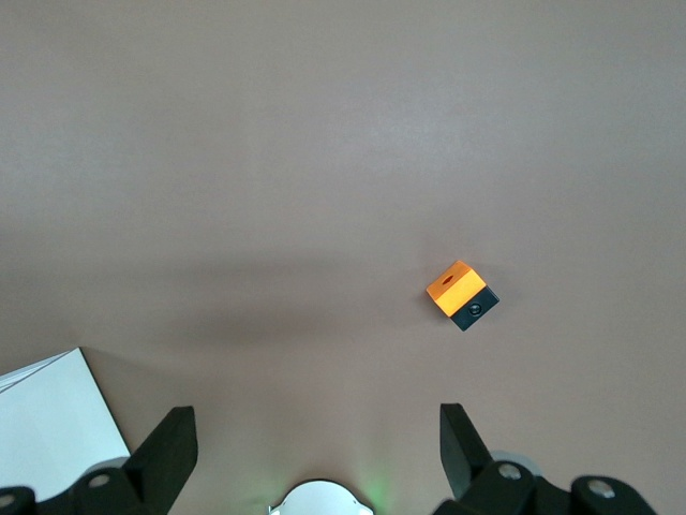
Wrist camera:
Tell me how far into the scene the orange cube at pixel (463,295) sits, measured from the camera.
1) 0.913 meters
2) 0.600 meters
2)
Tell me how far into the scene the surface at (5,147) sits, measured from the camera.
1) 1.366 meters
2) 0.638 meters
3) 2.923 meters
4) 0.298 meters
2)
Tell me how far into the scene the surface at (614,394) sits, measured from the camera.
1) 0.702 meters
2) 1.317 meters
1)
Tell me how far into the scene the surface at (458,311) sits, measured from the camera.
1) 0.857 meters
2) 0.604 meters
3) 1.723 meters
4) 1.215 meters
2)
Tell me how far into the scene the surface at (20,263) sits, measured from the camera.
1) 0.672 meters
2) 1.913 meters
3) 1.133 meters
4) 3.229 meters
1)
